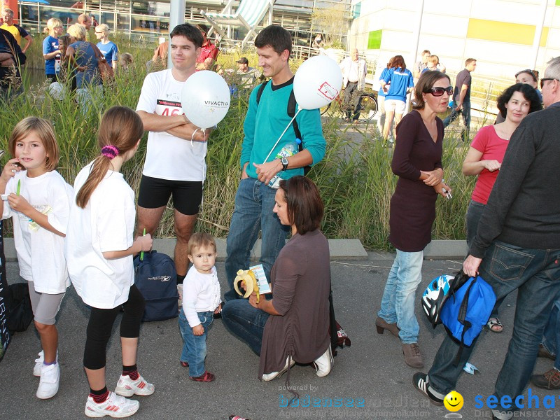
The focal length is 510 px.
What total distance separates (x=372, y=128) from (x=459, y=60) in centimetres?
2292

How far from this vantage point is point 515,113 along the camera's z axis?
12.4 feet

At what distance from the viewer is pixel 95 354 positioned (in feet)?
8.71

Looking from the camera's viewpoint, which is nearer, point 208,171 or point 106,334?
point 106,334

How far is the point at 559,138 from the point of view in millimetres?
2519

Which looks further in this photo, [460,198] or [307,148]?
[460,198]

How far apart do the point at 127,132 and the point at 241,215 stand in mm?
1353

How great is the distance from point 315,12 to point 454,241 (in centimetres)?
2569

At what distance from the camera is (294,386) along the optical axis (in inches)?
127

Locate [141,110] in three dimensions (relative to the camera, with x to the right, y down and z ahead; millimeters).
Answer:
(-1008, -724, 3738)

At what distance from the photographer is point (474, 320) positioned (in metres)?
2.75

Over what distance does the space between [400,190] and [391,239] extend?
0.35 metres

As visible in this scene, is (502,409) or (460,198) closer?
(502,409)

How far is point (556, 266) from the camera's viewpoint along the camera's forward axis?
2.72m

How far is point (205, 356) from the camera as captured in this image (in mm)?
3238

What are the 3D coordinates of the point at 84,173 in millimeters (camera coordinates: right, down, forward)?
(-1006, -189, 2656)

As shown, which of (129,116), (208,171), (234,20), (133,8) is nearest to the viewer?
(129,116)

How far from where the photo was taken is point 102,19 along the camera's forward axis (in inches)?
1157

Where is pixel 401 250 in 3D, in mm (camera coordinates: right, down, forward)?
(842, 284, 3529)

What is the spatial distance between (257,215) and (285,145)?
570mm

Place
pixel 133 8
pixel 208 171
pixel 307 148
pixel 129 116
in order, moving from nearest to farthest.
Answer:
1. pixel 129 116
2. pixel 307 148
3. pixel 208 171
4. pixel 133 8

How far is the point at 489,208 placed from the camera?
8.83ft

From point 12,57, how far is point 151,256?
4.95 metres
